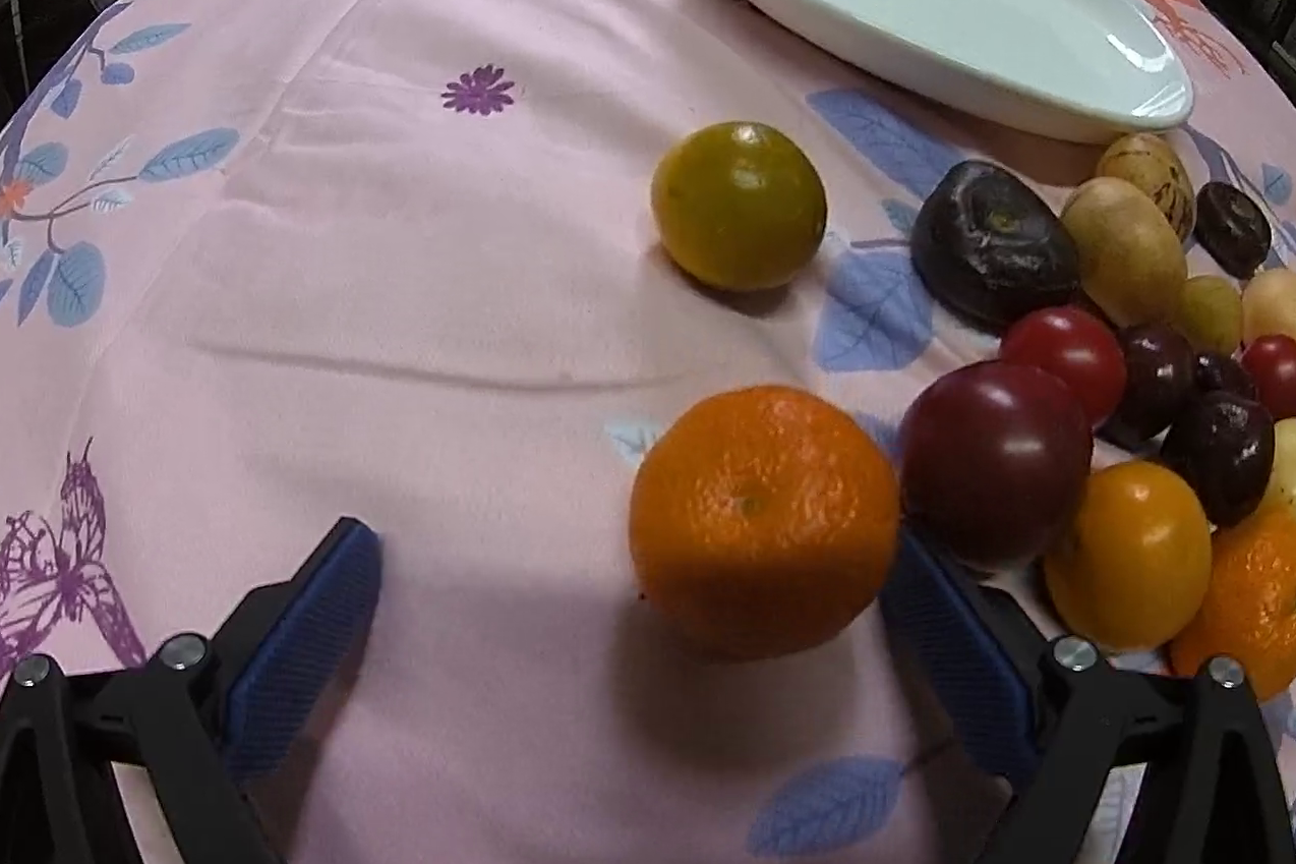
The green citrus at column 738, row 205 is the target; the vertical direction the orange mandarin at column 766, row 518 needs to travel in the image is up.
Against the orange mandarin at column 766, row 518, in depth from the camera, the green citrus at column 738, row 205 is farther.
